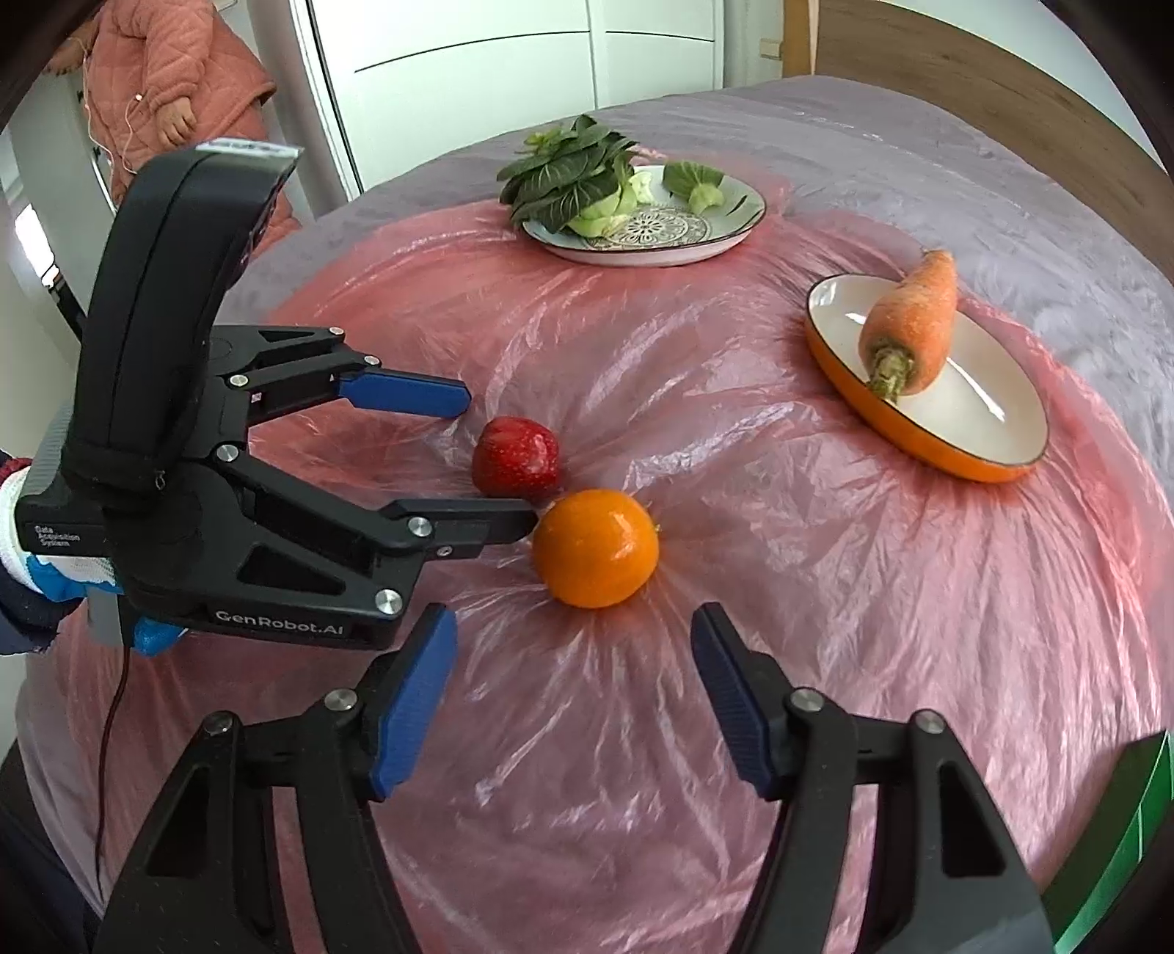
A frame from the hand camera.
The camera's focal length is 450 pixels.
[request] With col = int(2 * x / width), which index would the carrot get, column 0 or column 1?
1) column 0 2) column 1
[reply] 2
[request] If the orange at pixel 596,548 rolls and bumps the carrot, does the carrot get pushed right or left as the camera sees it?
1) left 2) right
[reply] 2
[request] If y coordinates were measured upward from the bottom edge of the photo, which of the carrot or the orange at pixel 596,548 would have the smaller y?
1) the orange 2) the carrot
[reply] 1
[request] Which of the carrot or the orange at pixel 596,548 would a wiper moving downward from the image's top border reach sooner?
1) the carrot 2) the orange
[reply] 1
